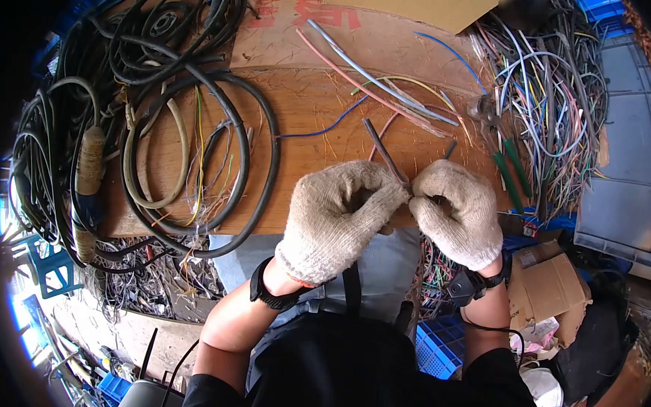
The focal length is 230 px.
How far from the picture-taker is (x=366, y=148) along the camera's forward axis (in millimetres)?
250

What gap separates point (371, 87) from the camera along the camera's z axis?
0.793 ft

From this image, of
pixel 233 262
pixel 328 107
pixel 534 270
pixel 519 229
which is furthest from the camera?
pixel 519 229

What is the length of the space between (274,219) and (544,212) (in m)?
0.481

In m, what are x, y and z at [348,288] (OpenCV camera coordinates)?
(0.040, 0.155, 0.397)

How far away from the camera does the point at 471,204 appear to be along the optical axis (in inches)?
6.77

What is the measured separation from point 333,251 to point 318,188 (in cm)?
5.2

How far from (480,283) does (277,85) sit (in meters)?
0.330

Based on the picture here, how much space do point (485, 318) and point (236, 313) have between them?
36.3cm

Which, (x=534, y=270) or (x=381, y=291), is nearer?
(x=381, y=291)

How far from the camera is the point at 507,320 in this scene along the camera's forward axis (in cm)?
25.4

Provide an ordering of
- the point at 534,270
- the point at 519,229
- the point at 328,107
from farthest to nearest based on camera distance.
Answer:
the point at 519,229, the point at 534,270, the point at 328,107

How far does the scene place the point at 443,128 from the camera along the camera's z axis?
0.849 feet

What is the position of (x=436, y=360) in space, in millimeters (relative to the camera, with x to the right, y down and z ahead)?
(471, 698, 751)

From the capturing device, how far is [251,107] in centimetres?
23.2

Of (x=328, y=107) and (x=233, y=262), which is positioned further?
(x=233, y=262)

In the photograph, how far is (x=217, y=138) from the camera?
8.91 inches

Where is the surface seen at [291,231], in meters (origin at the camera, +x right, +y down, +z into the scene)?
(-0.030, 0.024, 0.196)

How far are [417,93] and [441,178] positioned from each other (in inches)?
5.46

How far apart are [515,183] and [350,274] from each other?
1.111ft

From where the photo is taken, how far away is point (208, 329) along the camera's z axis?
0.267m

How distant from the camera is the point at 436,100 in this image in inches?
9.98

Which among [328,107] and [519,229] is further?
[519,229]
